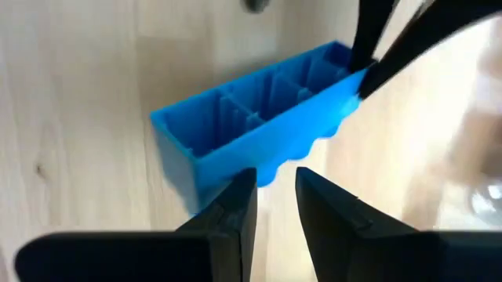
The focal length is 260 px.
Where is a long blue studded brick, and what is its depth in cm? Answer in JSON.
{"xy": [248, 124], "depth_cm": 10.7}
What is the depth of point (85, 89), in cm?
16.1
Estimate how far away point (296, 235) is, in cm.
22.9
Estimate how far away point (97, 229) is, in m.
0.186
